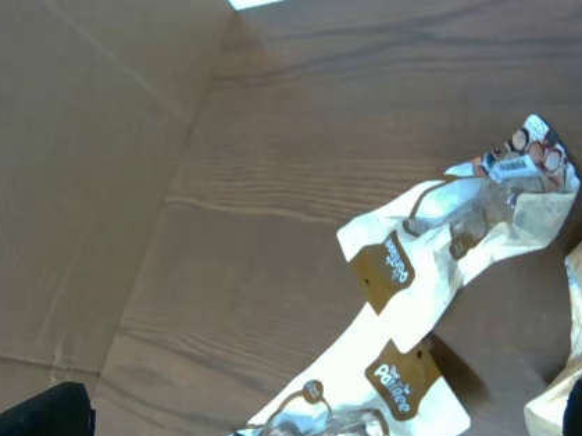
Input: left or right for the beige snack packet at pixel (478, 215)
Output: Right.
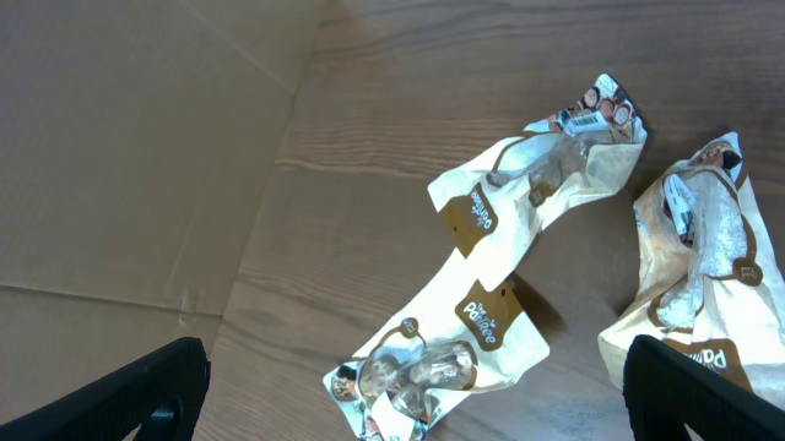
Input: left or right for the beige snack packet at pixel (552, 169)
Output: Right.
